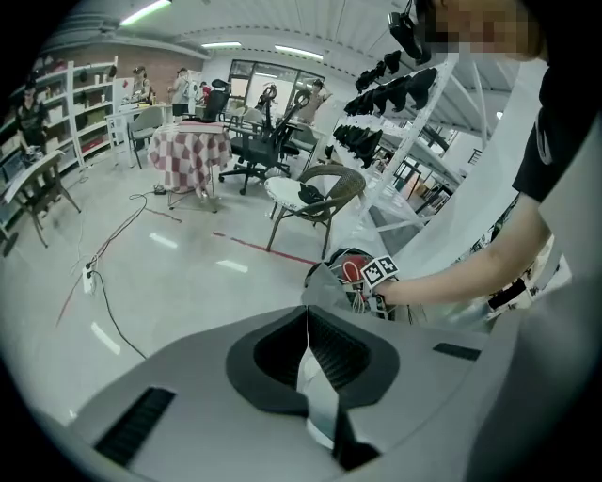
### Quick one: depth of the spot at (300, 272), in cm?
around 101.4 cm

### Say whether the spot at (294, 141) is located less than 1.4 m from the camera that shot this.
no

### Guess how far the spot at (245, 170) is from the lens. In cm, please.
around 147.4 cm

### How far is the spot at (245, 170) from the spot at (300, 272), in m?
around 1.308 m

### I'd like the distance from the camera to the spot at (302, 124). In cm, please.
around 183.1 cm

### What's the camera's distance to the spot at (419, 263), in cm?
around 76.4 cm

